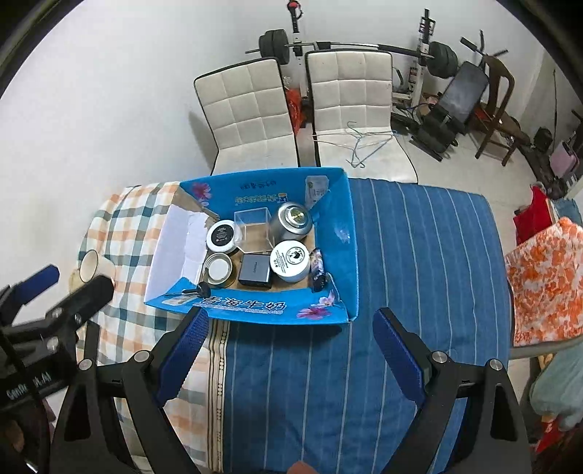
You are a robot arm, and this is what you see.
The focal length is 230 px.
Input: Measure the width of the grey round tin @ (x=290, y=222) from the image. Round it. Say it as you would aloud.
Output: Three inches
